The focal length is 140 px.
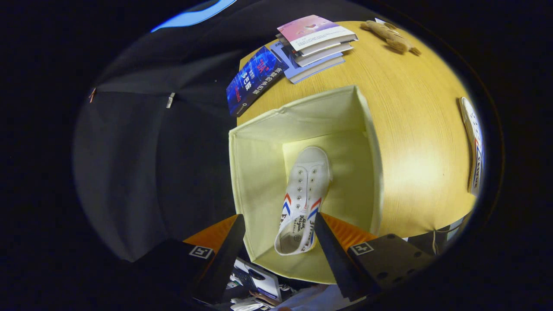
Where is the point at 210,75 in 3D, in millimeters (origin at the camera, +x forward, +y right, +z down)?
(630, -426, -594)

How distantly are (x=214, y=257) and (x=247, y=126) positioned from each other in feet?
0.597

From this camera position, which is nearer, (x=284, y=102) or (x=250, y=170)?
(x=250, y=170)

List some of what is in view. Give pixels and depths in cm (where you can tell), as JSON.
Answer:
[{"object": "bench", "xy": [414, 129]}, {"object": "books", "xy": [298, 47]}, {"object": "open fabric storage box", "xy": [259, 172], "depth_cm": 25.6}, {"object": "toy", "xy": [391, 36]}]

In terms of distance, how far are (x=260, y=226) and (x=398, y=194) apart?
28.3 cm

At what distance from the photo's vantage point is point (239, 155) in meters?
0.220

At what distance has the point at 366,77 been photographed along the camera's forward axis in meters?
0.223

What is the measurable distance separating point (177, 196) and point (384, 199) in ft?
2.859

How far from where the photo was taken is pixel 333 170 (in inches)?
11.10

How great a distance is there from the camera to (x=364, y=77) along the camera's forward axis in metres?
0.225

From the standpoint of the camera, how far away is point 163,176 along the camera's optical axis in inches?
22.11

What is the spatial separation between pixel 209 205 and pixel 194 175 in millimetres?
221

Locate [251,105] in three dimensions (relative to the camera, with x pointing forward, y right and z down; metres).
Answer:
(0.440, -0.097, -0.215)

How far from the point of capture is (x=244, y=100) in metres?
0.402

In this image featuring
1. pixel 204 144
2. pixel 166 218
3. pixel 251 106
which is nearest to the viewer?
pixel 251 106

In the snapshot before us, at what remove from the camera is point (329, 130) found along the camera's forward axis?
248mm

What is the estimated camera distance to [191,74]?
546mm

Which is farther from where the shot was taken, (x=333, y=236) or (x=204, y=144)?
(x=204, y=144)
